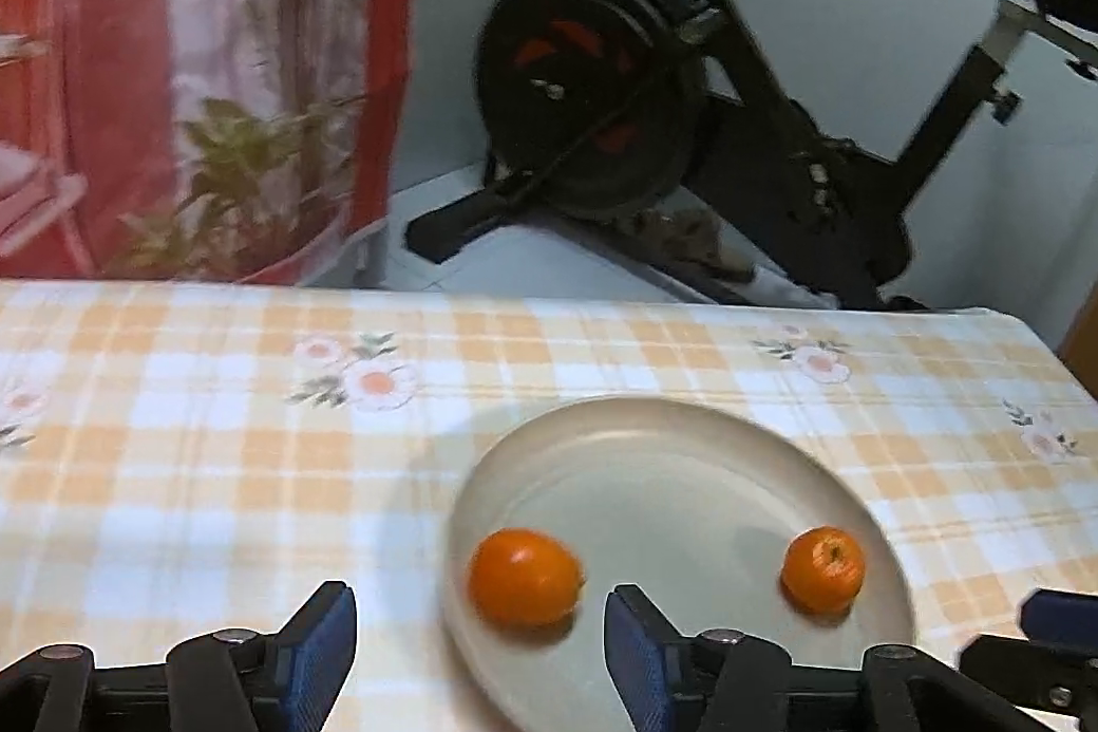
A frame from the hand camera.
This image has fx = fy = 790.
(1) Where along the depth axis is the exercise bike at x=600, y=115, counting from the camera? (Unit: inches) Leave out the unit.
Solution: 50
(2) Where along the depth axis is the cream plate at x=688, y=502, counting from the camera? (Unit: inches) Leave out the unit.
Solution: 13
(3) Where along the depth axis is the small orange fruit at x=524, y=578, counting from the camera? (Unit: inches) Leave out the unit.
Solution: 11
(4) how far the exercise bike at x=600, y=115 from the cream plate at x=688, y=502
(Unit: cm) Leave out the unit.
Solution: 108
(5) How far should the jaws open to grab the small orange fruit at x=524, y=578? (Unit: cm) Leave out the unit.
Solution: 4
